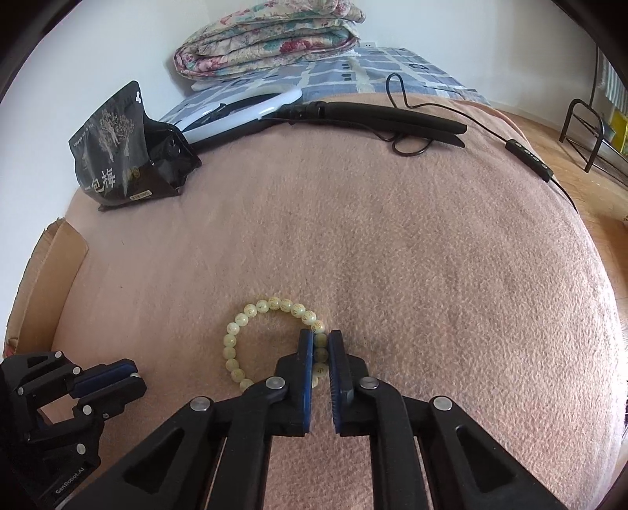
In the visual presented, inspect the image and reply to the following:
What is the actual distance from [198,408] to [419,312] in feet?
0.38

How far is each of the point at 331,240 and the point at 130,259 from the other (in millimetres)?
203

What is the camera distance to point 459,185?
0.17m

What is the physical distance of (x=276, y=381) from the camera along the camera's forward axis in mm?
75

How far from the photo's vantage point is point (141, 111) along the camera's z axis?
0.16 m

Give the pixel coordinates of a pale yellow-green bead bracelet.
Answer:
(251, 312)

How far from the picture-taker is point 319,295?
0.14m

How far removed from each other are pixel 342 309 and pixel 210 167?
0.24m

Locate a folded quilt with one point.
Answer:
(271, 39)

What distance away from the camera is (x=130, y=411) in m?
0.11

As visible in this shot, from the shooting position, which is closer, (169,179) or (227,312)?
(227,312)

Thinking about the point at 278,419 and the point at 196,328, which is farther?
the point at 196,328

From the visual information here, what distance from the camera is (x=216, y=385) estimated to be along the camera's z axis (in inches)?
4.71

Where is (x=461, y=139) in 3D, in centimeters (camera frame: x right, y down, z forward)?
(16.6, -15.1, 20.7)

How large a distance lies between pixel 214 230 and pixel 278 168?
88mm

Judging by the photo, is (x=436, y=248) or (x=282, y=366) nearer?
(x=282, y=366)

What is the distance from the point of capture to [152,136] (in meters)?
0.18

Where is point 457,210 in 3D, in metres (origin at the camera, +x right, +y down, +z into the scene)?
(0.108, -0.047, 0.156)

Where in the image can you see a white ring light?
[239,106]

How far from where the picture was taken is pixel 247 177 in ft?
0.72
